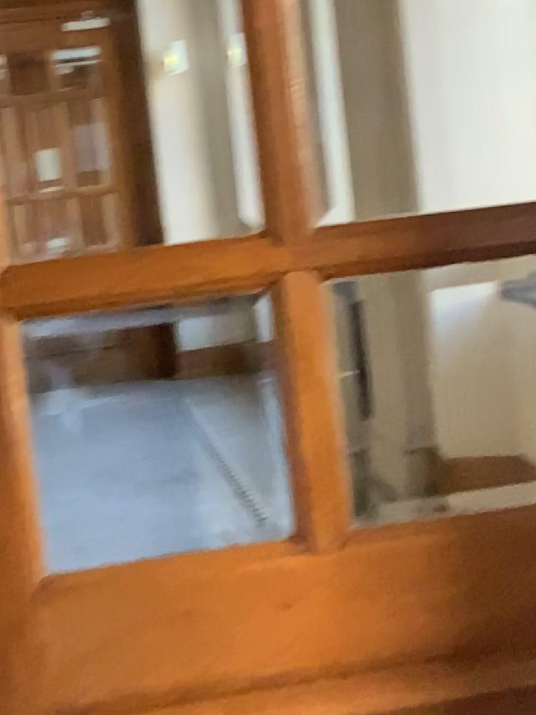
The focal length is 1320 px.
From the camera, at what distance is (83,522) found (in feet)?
5.20

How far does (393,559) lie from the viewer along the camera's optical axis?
1635 mm

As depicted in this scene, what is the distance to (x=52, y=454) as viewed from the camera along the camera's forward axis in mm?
1598

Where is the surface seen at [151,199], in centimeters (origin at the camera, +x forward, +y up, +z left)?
(158, 19, 14)

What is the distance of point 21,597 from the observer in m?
1.56

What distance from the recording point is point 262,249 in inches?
61.7

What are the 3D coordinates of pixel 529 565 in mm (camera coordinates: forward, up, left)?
(1673, -257, -324)

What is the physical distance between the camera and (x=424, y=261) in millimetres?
1617

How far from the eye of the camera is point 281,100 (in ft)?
5.07

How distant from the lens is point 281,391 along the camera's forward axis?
1596 mm

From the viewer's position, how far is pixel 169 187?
227 cm

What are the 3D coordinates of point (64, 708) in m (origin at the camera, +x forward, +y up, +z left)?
(1.59, -0.42, 0.24)
